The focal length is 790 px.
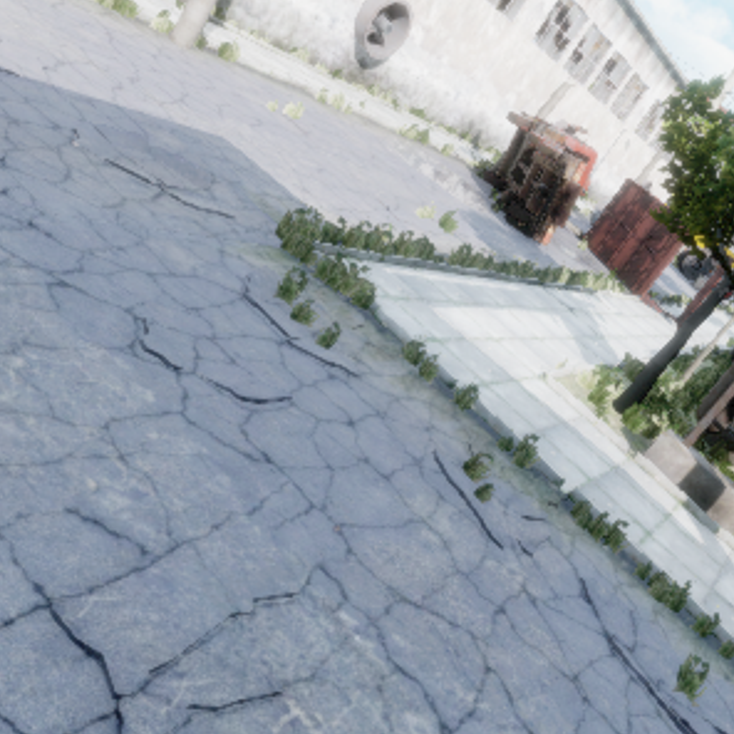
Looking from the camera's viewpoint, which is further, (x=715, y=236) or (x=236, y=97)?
(x=236, y=97)

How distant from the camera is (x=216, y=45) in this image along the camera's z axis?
1970 centimetres

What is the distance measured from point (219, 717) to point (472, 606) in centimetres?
262

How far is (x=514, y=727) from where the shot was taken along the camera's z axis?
5590 mm

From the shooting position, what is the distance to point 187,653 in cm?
475

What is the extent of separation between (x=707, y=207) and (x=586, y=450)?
4545 millimetres

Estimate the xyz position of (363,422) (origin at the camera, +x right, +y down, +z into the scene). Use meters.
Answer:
(0.03, 0.55, 8.16)

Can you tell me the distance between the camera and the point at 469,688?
18.7ft

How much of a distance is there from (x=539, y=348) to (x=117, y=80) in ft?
27.0

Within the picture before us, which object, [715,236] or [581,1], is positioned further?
[581,1]

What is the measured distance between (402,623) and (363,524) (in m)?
1.02

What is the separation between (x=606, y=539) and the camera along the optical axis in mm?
8930

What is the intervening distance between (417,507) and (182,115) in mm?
8988

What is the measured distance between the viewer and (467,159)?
30.6m

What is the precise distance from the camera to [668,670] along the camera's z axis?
23.9ft

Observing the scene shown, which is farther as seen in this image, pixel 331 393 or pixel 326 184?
pixel 326 184

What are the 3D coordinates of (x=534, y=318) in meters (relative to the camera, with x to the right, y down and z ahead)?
(3.50, -1.00, 15.82)

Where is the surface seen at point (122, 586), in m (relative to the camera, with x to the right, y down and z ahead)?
(-1.33, 1.24, 4.87)

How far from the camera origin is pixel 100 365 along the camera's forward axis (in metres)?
6.62

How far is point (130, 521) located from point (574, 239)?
2776 cm

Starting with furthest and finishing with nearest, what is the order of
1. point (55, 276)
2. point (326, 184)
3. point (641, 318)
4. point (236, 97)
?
point (641, 318), point (236, 97), point (326, 184), point (55, 276)

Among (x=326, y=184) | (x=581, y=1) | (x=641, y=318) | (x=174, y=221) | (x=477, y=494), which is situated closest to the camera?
(x=477, y=494)

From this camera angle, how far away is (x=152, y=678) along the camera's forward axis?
451 cm
